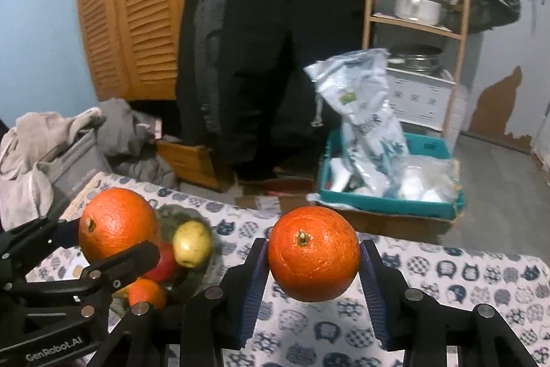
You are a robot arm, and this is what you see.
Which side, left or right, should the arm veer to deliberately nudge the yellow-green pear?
left
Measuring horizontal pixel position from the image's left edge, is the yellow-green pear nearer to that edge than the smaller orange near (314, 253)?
yes
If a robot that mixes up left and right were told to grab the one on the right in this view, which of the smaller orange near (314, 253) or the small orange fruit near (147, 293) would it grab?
the small orange fruit
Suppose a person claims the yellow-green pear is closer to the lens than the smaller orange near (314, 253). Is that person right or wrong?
wrong
